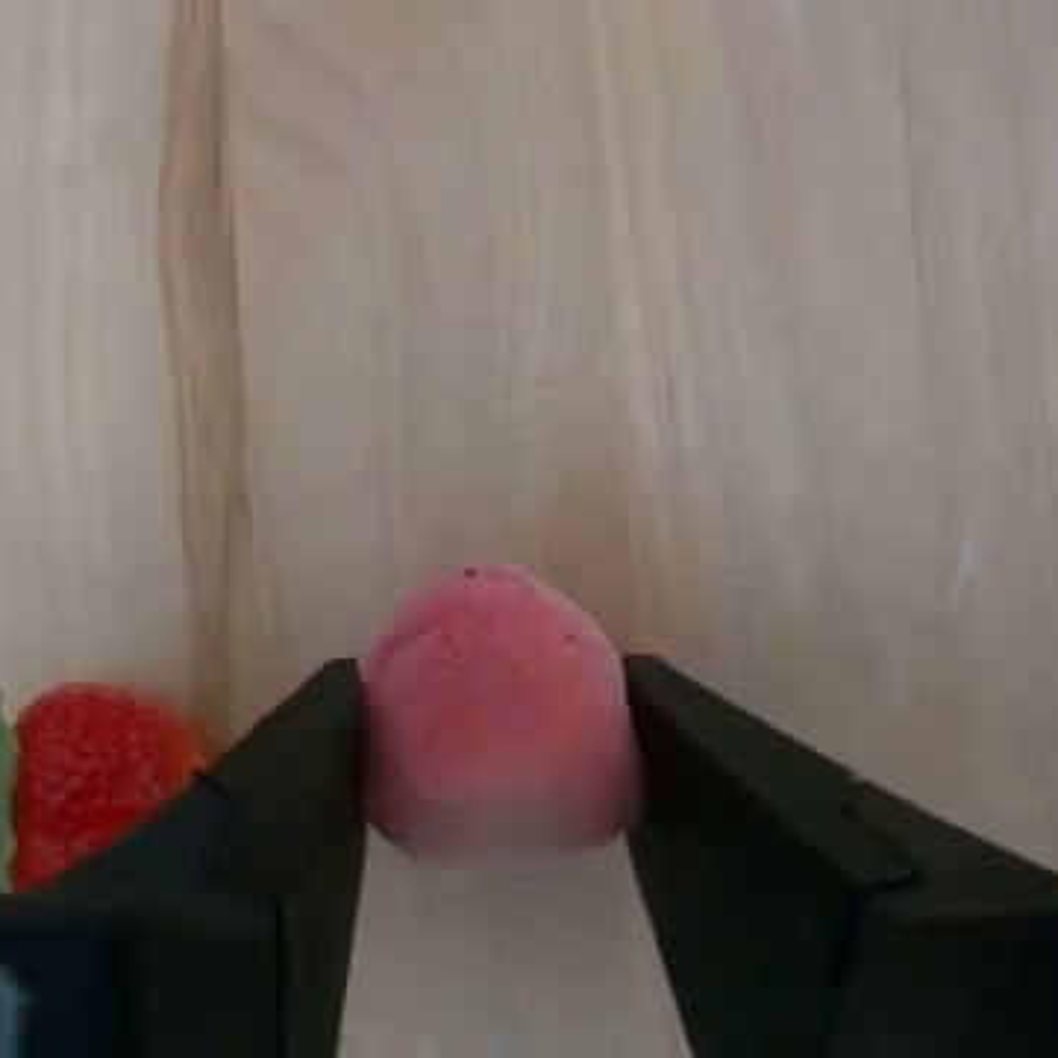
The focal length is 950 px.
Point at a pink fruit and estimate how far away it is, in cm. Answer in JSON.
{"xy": [501, 736], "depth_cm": 9.0}
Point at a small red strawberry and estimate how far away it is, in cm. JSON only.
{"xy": [95, 759], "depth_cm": 10.8}
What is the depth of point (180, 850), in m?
0.063
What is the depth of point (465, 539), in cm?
11.7
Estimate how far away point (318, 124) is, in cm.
12.2
